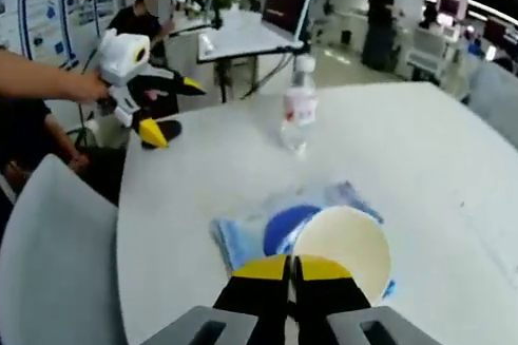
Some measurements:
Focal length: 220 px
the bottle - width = 56 mm
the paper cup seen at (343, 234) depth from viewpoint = 130 mm
